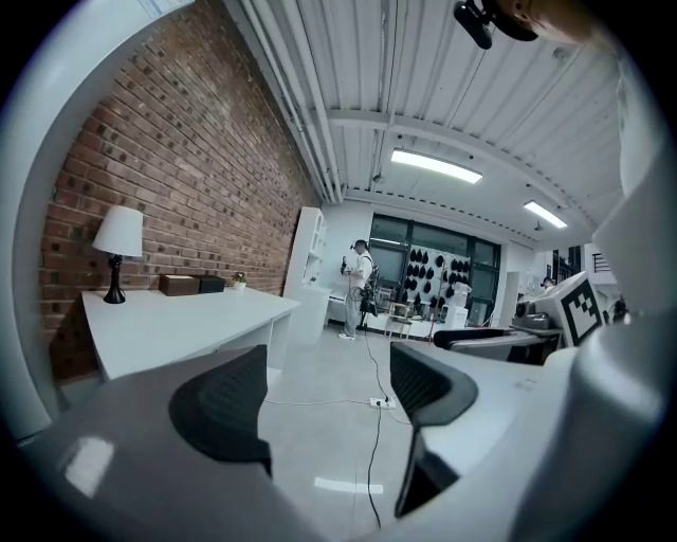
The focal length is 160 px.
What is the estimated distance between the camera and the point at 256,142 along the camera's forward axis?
1072 millimetres

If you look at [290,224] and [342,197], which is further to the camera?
[342,197]

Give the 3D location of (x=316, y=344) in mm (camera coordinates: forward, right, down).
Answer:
(2109, -259, 1101)

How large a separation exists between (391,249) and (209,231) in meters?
3.425

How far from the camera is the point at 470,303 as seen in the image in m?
3.241

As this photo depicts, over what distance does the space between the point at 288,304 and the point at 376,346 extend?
6.250ft

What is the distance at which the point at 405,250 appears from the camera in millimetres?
3521

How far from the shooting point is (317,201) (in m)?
3.140

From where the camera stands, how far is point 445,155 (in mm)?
1706

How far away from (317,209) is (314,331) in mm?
1767

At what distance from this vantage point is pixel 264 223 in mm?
1550

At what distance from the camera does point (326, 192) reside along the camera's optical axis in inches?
116.66

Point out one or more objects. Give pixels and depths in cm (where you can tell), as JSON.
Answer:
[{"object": "lamp", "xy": [117, 236]}, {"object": "distant person", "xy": [360, 281], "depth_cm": 254.4}]

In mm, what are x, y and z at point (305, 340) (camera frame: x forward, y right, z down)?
(2120, -425, 1046)

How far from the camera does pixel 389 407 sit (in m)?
1.025

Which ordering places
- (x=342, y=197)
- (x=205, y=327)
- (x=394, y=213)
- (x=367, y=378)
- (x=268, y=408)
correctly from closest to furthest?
(x=205, y=327), (x=268, y=408), (x=367, y=378), (x=342, y=197), (x=394, y=213)

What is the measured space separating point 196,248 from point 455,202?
4.177 m

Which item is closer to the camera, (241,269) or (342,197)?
(241,269)
